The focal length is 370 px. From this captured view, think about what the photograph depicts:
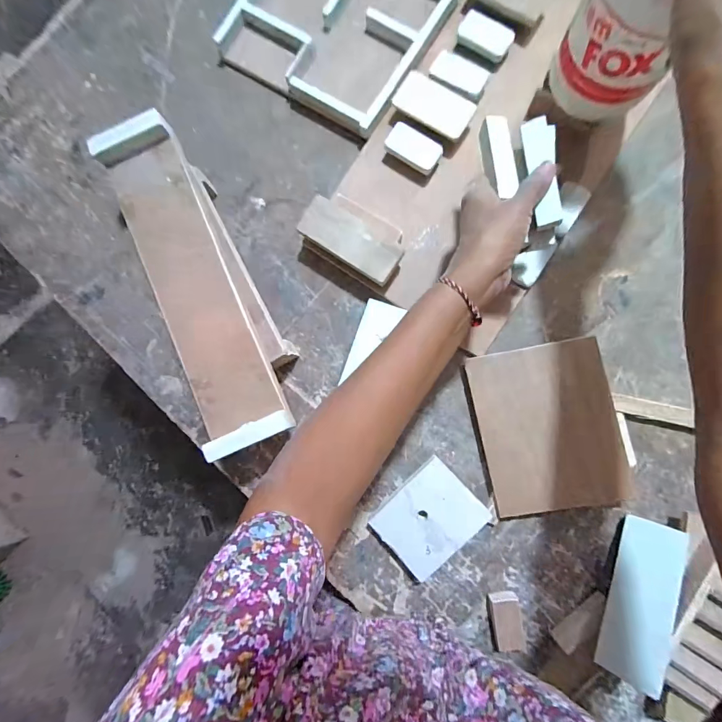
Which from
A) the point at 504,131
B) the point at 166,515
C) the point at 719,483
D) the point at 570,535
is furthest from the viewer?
the point at 166,515

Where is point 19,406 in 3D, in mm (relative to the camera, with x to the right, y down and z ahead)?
(-1541, 205, 1659)

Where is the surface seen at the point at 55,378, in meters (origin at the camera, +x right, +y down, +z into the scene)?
(-1.215, 0.070, 1.464)

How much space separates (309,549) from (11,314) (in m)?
2.069

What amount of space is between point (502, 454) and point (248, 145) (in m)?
0.463

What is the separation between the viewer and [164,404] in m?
0.448

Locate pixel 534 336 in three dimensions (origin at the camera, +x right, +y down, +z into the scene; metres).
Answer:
(0.193, -0.027, 0.408)

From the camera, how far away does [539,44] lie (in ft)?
1.366

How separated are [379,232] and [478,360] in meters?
0.171

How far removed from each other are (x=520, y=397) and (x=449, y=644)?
238 mm

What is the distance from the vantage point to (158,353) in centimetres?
45.0

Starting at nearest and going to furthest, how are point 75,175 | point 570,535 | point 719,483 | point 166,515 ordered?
point 719,483, point 570,535, point 75,175, point 166,515

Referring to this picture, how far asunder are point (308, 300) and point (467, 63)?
12.35 inches

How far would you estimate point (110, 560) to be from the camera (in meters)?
1.498

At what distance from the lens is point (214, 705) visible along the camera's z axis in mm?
161

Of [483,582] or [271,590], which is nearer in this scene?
[271,590]

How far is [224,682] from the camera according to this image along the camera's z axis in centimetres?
16.7

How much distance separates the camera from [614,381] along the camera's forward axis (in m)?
0.399

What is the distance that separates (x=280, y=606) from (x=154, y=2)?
707mm

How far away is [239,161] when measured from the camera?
443mm

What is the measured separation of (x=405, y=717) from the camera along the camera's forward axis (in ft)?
0.765

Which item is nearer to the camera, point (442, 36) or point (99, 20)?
point (442, 36)
